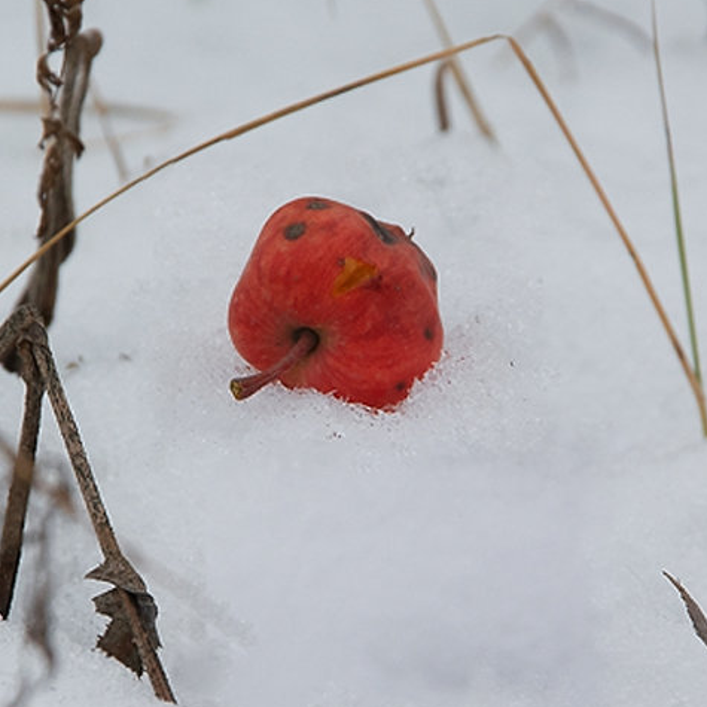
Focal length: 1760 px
Query: How wide should I open the fingers to get around the red apple?
Result: 57mm
Query: Let me check the distance from the red apple @ 335,305 to the bent straw @ 290,110.
Result: 52mm
